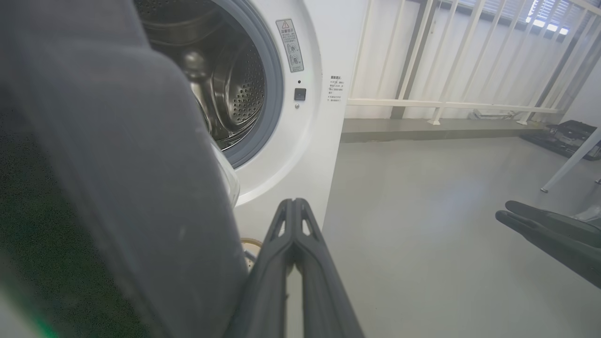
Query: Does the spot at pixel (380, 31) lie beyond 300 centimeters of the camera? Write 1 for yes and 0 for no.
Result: 0
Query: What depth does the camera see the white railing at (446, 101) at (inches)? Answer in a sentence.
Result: The estimated depth of the white railing at (446, 101) from the camera is 58.0 inches.
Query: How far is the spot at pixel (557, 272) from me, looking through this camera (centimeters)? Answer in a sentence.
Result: The range from the camera to the spot at pixel (557, 272) is 67.3 centimeters.
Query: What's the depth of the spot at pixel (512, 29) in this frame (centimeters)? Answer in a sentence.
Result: The distance from the camera to the spot at pixel (512, 29) is 129.9 centimeters.
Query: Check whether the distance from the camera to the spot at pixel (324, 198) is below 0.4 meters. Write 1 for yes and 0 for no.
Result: 0
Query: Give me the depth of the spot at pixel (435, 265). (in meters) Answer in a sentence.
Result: The spot at pixel (435, 265) appears at a camera distance of 0.671 meters.
